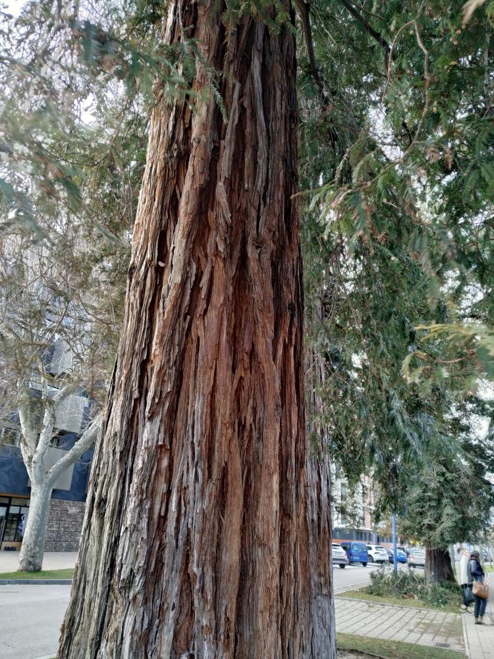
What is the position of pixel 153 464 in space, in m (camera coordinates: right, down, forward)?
(-0.44, 0.62, 2.37)

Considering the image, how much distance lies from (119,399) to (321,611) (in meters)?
4.14

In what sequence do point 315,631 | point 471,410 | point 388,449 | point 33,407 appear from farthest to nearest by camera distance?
point 471,410 > point 33,407 > point 388,449 > point 315,631

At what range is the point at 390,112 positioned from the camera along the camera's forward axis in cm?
321

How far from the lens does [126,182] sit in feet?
17.8

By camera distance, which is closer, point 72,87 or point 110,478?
point 110,478

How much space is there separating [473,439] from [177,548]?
1588cm

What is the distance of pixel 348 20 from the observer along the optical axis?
464 cm

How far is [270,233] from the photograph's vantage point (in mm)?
2951

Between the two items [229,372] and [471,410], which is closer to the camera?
[229,372]

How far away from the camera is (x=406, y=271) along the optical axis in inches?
168

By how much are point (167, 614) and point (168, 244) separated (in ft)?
5.93

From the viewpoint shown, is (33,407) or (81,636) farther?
(33,407)

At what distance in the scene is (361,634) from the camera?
970 centimetres

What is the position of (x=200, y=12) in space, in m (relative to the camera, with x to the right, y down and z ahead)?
(-0.31, -2.09, 3.37)

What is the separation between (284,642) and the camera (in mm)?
2414

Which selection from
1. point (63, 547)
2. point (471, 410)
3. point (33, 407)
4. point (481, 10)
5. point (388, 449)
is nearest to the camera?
point (481, 10)

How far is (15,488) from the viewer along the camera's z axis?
21250mm

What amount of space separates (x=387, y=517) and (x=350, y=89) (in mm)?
6427

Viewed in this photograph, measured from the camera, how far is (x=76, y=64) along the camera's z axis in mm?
2988

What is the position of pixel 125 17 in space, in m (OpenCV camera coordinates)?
(-1.16, -2.99, 4.89)

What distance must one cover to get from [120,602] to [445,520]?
49.4 feet

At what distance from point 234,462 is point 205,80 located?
225 centimetres
